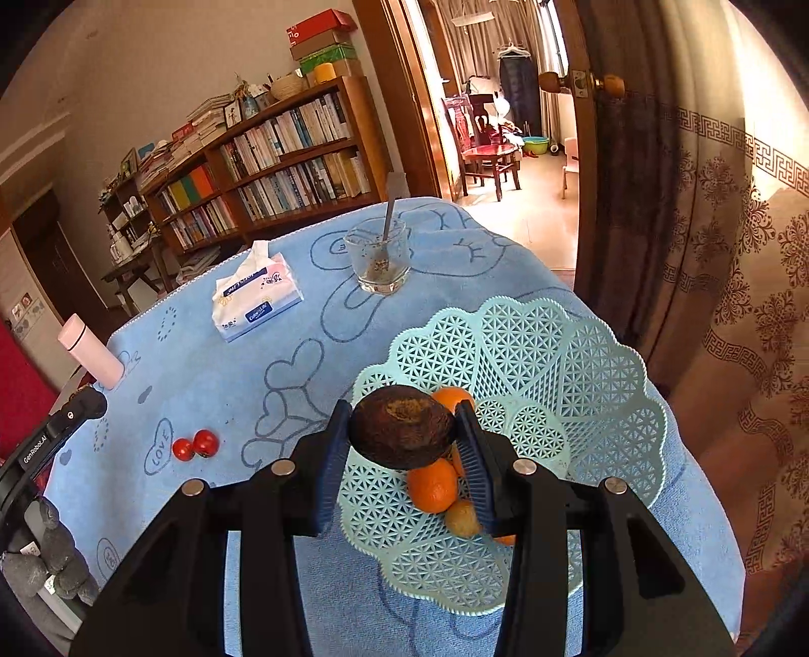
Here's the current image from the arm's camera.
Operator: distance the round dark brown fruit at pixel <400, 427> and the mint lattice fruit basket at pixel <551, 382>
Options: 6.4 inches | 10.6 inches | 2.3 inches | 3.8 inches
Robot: 6.4 inches
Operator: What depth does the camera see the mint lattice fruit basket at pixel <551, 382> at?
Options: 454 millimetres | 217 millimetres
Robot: 217 millimetres
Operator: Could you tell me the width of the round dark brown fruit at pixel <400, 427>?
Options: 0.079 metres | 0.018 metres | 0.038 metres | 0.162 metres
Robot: 0.038 metres
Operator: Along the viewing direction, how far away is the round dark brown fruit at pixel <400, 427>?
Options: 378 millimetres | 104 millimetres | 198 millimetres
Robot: 104 millimetres
